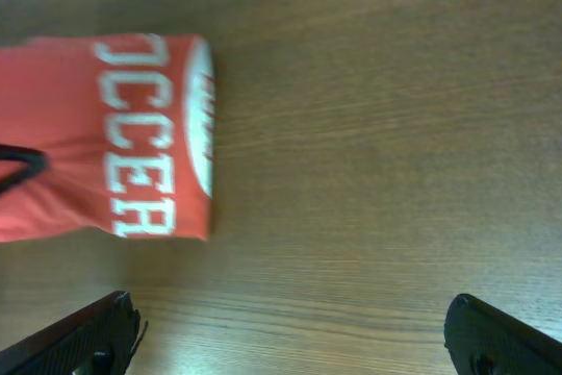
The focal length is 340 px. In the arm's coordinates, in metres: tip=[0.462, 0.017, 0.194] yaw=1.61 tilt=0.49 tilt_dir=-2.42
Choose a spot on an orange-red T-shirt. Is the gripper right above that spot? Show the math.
Orange-red T-shirt: at (100, 100)
Where the gripper would land: (368, 216)
Error right in the picture ~ -0.203 m
Error up in the picture ~ 0.094 m
Picture right, in the arm's axes = (cos(yaw), sin(yaw)) = (cos(1.61), sin(1.61)) = (-0.039, 0.999)
Picture up, in the arm's axes = (-sin(yaw), cos(yaw)) = (-0.999, -0.039)
Move = error right * picture right + error up * picture up = -0.203 * (-0.039, 0.999) + 0.094 * (-0.999, -0.039) = (-0.086, -0.206) m
Target = tip + move = (0.462, 0.017) + (-0.086, -0.206) = (0.376, -0.189) m
Distance to move = sqrt((-0.086)**2 + (-0.206)**2) = 0.223 m
Lined up (within 0.02 m)? 0.223 >= 0.02, so no
